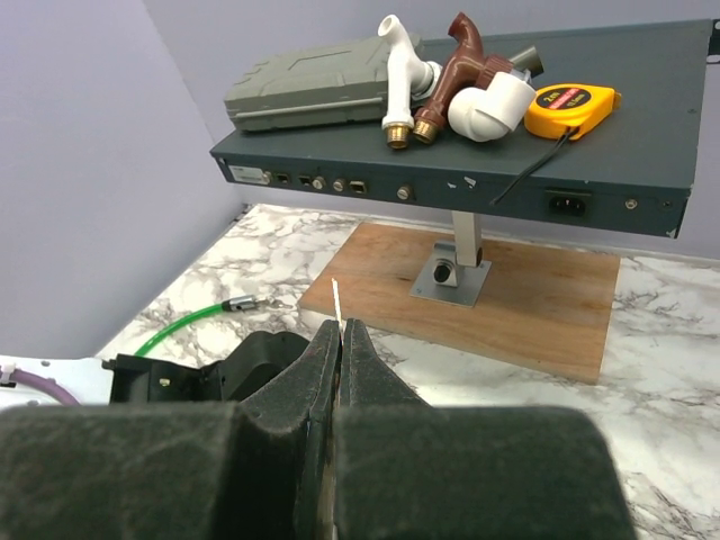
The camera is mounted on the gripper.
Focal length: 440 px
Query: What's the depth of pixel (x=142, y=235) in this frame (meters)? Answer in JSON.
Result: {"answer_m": 0.850}
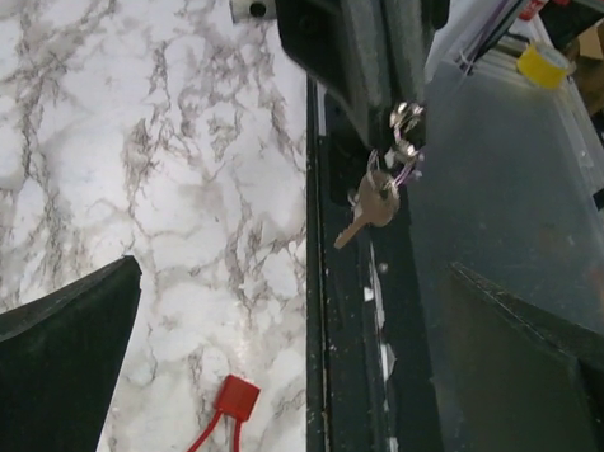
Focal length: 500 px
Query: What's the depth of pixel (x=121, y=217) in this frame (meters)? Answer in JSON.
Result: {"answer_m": 0.517}
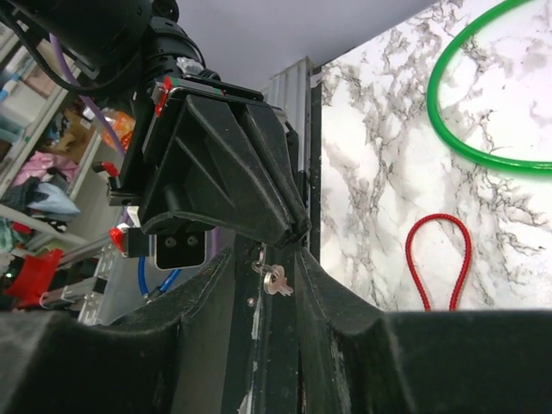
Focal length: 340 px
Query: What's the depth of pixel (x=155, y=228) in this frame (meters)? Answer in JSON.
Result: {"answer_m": 0.212}
